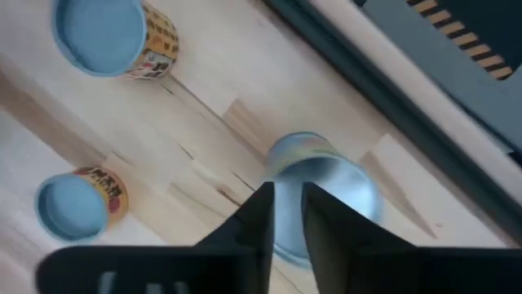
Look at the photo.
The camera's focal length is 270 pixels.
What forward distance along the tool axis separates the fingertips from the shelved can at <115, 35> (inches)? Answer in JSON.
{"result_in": 3.8}
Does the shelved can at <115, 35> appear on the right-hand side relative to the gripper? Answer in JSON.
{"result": false}
